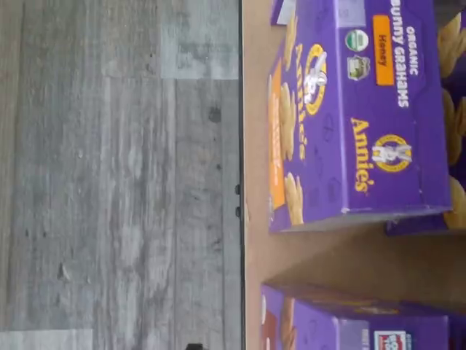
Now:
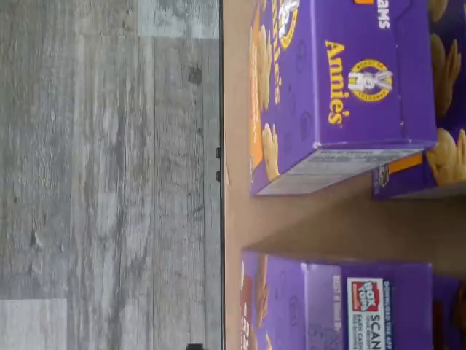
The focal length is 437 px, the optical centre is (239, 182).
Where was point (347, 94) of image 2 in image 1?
[371, 165]
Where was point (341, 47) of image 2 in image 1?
[366, 124]
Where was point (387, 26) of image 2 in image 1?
[406, 105]
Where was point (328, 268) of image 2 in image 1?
[357, 323]
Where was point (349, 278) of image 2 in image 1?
[375, 332]
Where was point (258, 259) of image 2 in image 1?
[283, 300]
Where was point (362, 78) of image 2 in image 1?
[385, 151]
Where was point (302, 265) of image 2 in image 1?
[334, 319]
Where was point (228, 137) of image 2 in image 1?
[248, 176]
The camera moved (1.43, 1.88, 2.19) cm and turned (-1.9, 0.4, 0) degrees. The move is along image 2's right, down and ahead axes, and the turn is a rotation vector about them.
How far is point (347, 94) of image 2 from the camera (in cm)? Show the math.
In image 1: (371, 165)
Lens distortion: small
Without the rotation = (371, 165) rotated by (1.9, -0.4, 0) degrees = (368, 151)
Parallax in y = 151 − 94 = 57 px
Pixels from centre = 151 − 182 = -31 px
Depth = (focal length × move down − pixels from centre × move ahead) / parallax = (437 × 1.88 − (-31) × 2.19) / 57 = (821.56 − (-67.89)) / 57 = 889.45 / 57 = 15.6 cm
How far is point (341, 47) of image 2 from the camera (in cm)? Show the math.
In image 1: (366, 124)
Lens distortion: small
Without the rotation = (366, 124) rotated by (1.9, -0.4, 0) degrees = (363, 109)
Parallax in y = 109 − 47 = 62 px
Pixels from centre = 109 − 182 = -73 px
Depth = (focal length × move down − pixels from centre × move ahead) / parallax = (437 × 1.88 − (-73) × 2.19) / 62 = (821.56 − (-159.87)) / 62 = 981.43 / 62 = 15.8 cm
